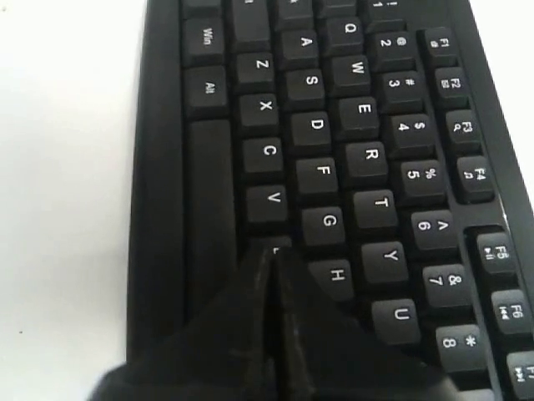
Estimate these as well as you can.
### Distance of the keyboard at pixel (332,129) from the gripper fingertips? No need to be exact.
0.07 meters

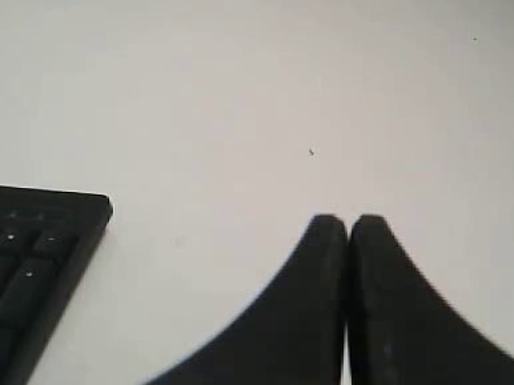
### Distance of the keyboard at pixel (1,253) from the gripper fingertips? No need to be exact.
0.26 meters

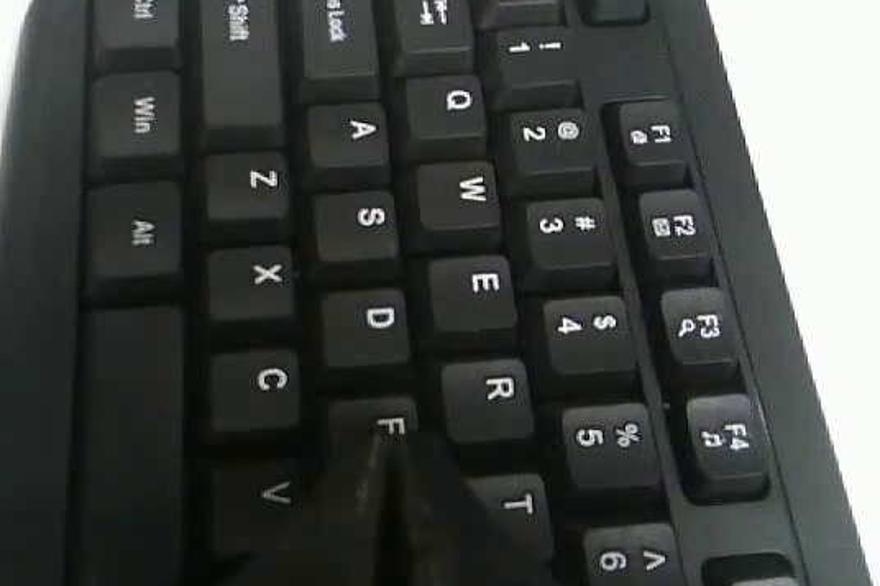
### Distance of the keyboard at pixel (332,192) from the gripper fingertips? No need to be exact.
0.06 meters

